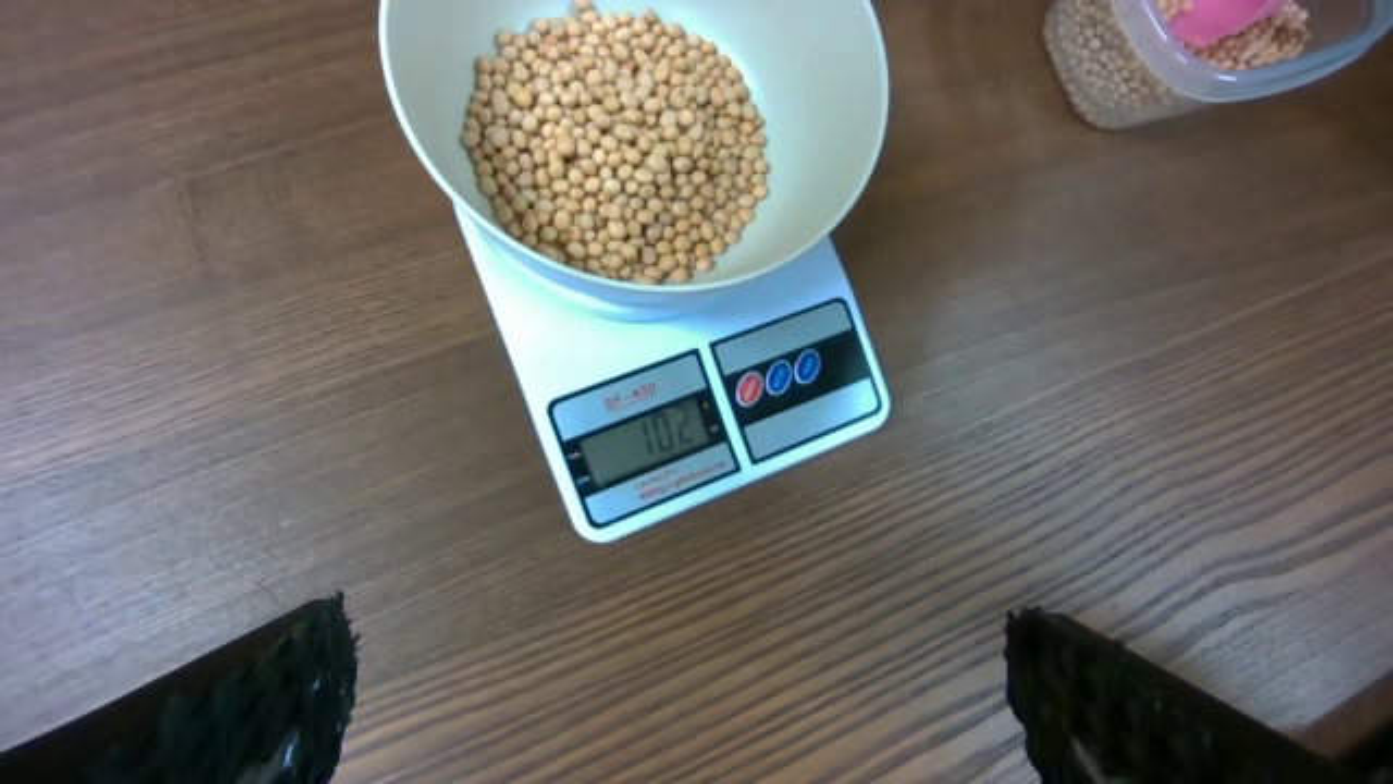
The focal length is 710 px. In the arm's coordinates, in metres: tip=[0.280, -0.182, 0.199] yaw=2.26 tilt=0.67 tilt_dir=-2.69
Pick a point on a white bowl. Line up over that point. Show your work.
White bowl: pixel (806, 46)
Going straight down, the gripper lands at: (602, 567)
Error right in the image ~ 0.069 m
Error up in the image ~ 0.203 m
Image right, in the arm's axes = (cos(yaw), sin(yaw)) = (cos(2.26), sin(2.26)) = (-0.636, 0.772)
Image up, in the arm's axes = (-sin(yaw), cos(yaw)) = (-0.772, -0.636)
Move = error right * image right + error up * image up = 0.069 * (-0.636, 0.772) + 0.203 * (-0.772, -0.636) = (-0.201, -0.076) m
Goal = tip + move = (0.280, -0.182) + (-0.201, -0.076) = (0.079, -0.258) m
Distance to move = sqrt((-0.201)**2 + (-0.076)**2) = 0.215 m
Lined up to begin with (within 0.02 m)? 0.215 >= 0.02, so no
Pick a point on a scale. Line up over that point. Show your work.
Scale: pixel (693, 401)
Going straight down, the gripper lands at: (602, 567)
Error right in the image ~ 0.034 m
Error up in the image ~ 0.069 m
Image right, in the arm's axes = (cos(yaw), sin(yaw)) = (cos(2.26), sin(2.26)) = (-0.636, 0.772)
Image up, in the arm's axes = (-sin(yaw), cos(yaw)) = (-0.772, -0.636)
Move = error right * image right + error up * image up = 0.034 * (-0.636, 0.772) + 0.069 * (-0.772, -0.636) = (-0.075, -0.018) m
Goal = tip + move = (0.280, -0.182) + (-0.075, -0.018) = (0.205, -0.200) m
Distance to move = sqrt((-0.075)**2 + (-0.018)**2) = 0.077 m
Lined up to begin with (within 0.02 m)? 0.077 >= 0.02, so no
